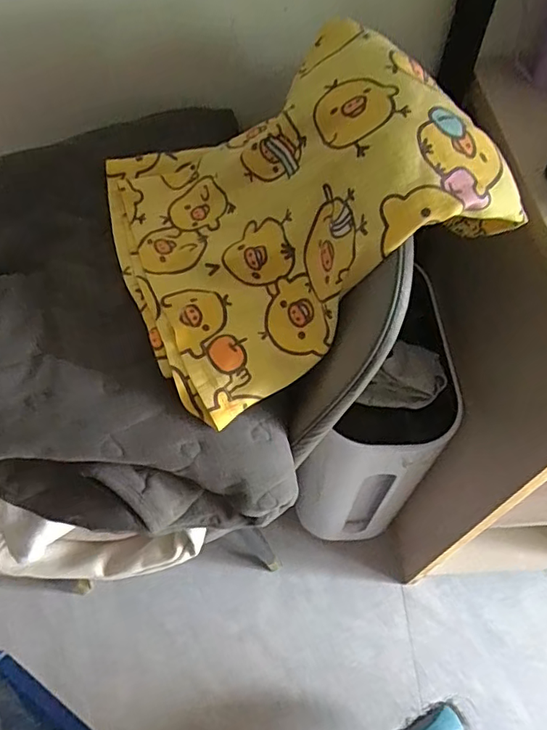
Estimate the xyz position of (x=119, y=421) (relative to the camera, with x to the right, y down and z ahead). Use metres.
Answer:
(-0.120, 0.044, 0.413)

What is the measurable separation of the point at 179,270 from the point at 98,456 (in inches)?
6.88

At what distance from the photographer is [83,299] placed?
472 mm

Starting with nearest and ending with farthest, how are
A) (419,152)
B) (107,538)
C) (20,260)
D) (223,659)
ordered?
(419,152) < (20,260) < (107,538) < (223,659)

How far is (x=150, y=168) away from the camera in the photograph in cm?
52.7

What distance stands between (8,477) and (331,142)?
0.395m

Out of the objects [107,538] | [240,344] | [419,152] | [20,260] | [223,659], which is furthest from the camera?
[223,659]

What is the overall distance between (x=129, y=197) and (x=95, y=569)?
0.427 meters

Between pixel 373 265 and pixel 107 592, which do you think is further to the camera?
pixel 107 592

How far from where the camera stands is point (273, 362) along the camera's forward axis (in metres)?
0.424

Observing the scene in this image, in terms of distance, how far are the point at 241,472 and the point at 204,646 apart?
70.1cm

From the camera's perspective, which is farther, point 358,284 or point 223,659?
point 223,659

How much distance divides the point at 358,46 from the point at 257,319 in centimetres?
22.9

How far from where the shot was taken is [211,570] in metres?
1.024

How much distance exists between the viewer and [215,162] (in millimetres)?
507

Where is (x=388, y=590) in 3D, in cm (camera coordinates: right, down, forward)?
(21.7, 42.6, 100.1)

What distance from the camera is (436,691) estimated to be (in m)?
0.913

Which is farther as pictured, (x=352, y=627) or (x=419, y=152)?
(x=352, y=627)

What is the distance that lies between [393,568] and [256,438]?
0.720 metres

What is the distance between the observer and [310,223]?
408 millimetres

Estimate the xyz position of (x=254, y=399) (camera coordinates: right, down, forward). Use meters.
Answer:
(-0.015, 0.028, 0.426)

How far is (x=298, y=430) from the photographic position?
17.78 inches

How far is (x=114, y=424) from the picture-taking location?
16.19 inches
